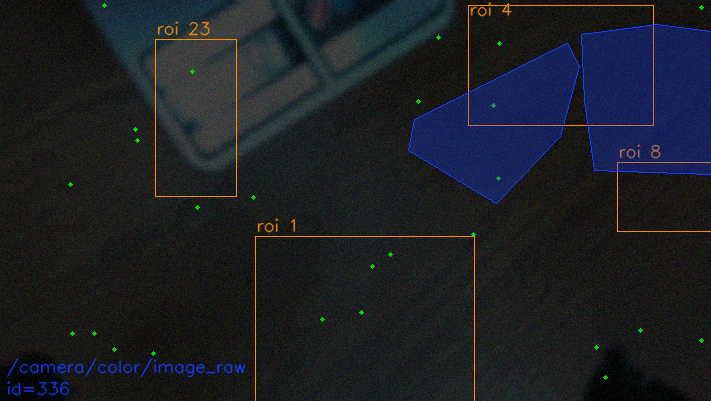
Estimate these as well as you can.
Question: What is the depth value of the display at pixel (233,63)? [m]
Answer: 0.254 meters, roughly.

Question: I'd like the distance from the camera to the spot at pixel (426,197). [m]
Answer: Approximately 0.287 meters.

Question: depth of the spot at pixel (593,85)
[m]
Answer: I'd say 0.302 meters.

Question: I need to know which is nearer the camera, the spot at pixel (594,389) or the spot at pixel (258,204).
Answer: It looks like the spot at pixel (594,389) is nearer.

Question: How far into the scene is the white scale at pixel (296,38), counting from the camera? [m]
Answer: Around 0.258 meters.

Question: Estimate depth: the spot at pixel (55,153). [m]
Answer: Depth: 0.258 meters.

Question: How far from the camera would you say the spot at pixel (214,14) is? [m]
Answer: 0.250 meters from the camera.

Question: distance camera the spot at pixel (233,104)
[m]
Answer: Roughly 0.255 meters from the viewpoint.

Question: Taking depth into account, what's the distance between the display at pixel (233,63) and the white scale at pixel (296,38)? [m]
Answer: 0.032 meters

